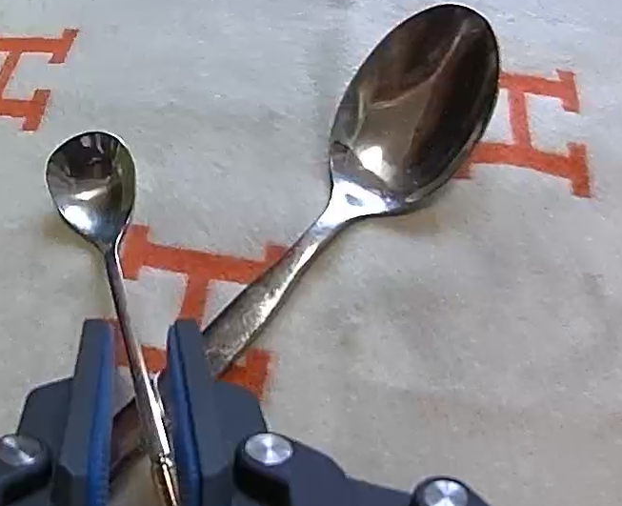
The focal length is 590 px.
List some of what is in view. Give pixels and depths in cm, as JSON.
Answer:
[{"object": "small spoon", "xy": [89, 174], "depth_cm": 15.7}, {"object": "big spoon", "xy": [418, 111], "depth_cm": 14.8}]

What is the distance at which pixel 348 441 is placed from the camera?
13.6 centimetres

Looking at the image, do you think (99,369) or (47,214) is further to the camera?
(47,214)

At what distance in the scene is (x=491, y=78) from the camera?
146 mm

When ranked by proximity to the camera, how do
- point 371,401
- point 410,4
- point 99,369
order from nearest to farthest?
1. point 99,369
2. point 371,401
3. point 410,4

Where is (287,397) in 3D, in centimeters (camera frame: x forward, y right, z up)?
(14.0, -0.5, -3.5)

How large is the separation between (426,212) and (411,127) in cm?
2.3

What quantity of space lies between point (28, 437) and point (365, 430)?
3.27 inches

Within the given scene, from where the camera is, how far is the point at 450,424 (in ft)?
0.450

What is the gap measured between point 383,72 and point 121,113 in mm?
82

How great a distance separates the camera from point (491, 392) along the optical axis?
0.140 metres

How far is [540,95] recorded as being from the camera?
0.169 meters

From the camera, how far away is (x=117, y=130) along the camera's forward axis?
0.169 m

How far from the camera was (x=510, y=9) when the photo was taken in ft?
0.598

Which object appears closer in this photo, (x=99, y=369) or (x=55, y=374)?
(x=99, y=369)

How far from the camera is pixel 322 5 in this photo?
0.605 feet

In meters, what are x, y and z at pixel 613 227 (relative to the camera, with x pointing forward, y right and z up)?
(0.154, 0.090, 0.004)

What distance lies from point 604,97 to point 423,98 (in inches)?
2.83
